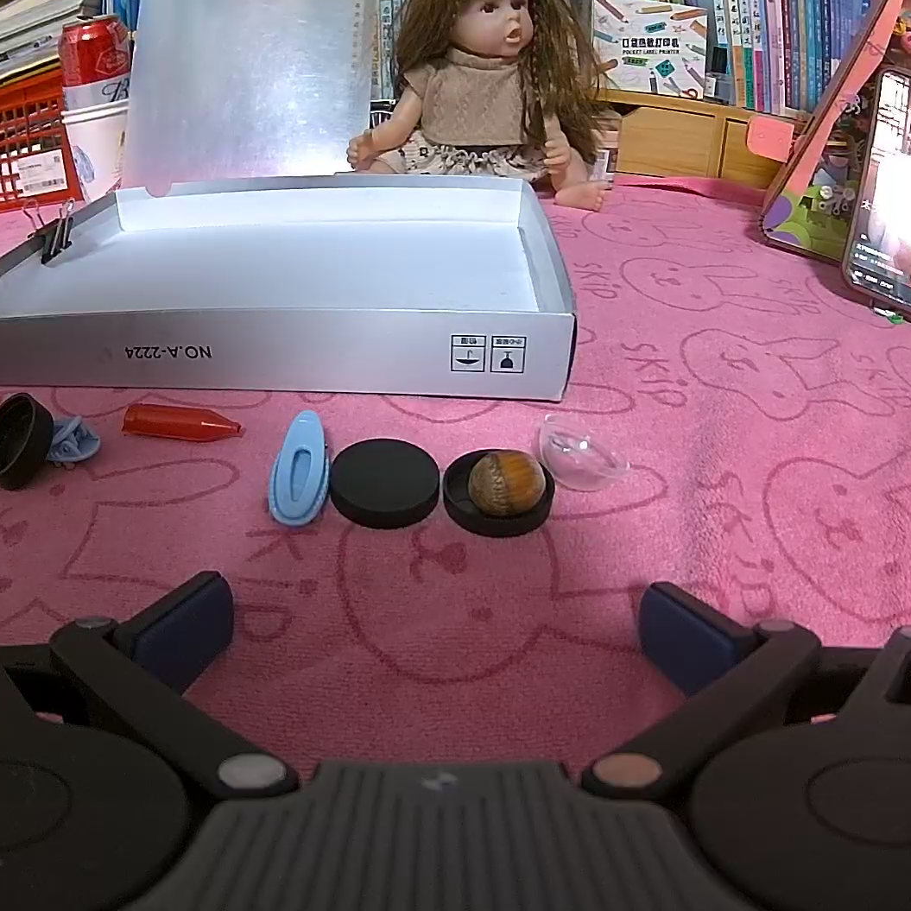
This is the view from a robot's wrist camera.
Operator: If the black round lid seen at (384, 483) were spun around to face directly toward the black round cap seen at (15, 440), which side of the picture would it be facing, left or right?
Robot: left
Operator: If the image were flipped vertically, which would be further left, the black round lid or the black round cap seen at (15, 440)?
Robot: the black round cap
